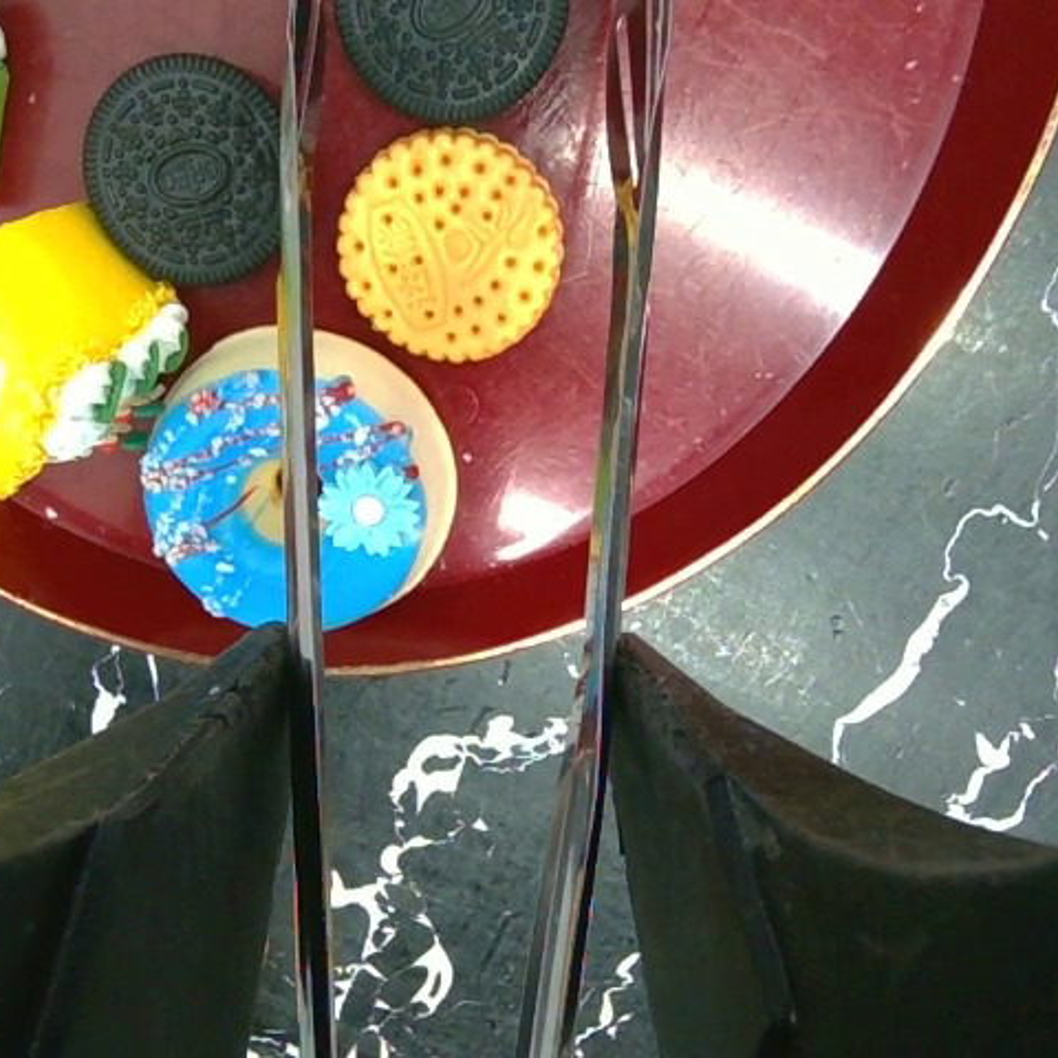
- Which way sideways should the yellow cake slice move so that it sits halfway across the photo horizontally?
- right
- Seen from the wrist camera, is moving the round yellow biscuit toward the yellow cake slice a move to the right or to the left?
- left
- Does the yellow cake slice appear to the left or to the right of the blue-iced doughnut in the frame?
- left
